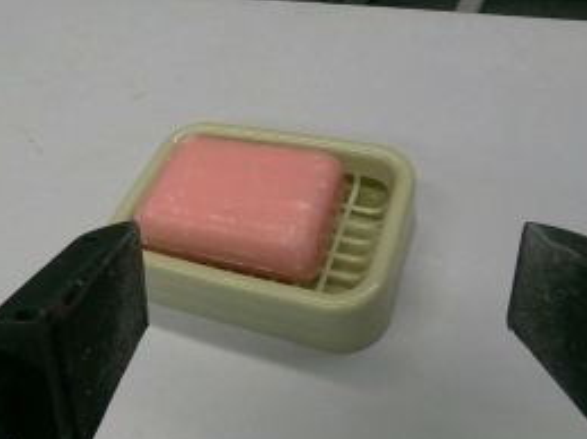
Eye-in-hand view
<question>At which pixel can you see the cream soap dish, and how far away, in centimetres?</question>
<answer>375,311, 18.1 cm</answer>
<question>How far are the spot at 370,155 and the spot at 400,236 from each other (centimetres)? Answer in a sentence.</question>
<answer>I get 4.4 cm.</answer>
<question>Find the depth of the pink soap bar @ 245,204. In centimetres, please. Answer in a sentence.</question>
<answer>The camera is 19.0 cm from the pink soap bar @ 245,204.</answer>
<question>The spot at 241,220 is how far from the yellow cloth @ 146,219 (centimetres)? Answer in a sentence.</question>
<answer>This photo doesn't show any yellow cloth.</answer>
